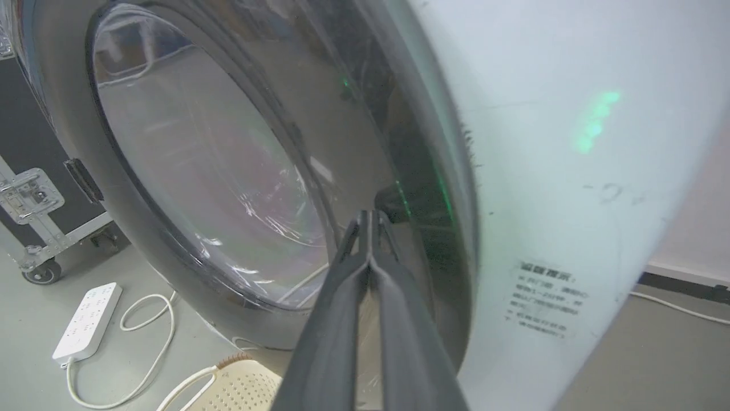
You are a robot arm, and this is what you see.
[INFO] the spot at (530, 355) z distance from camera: 16cm
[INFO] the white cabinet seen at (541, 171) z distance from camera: 11cm
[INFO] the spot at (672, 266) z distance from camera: 58cm
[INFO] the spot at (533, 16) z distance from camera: 8cm
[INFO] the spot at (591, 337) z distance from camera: 13cm
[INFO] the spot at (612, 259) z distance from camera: 11cm
